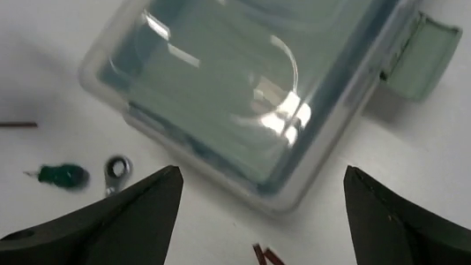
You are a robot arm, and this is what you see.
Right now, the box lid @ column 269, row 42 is 124 mm from the gripper tips.
